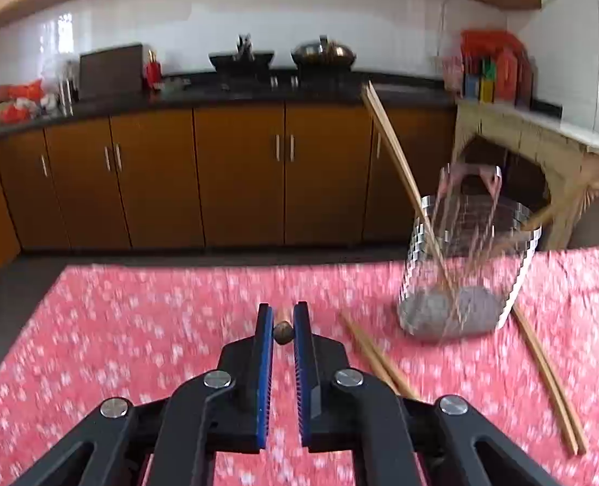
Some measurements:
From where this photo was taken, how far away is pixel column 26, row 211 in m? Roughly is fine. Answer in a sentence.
In this image, the depth of pixel column 26, row 211 is roughly 1.3 m.

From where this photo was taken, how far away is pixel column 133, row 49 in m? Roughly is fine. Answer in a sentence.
In this image, the depth of pixel column 133, row 49 is roughly 1.5 m.

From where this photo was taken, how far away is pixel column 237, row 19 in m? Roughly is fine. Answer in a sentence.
In this image, the depth of pixel column 237, row 19 is roughly 1.5 m.

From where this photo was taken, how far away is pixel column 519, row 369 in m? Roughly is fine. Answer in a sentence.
In this image, the depth of pixel column 519, row 369 is roughly 0.3 m.

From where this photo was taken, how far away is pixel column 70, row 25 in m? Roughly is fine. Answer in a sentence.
In this image, the depth of pixel column 70, row 25 is roughly 1.3 m.

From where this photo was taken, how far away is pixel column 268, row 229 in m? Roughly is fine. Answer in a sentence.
In this image, the depth of pixel column 268, row 229 is roughly 1.5 m.

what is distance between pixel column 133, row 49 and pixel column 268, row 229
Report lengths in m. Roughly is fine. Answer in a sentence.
The real-world distance between pixel column 133, row 49 and pixel column 268, row 229 is approximately 1.3 m.

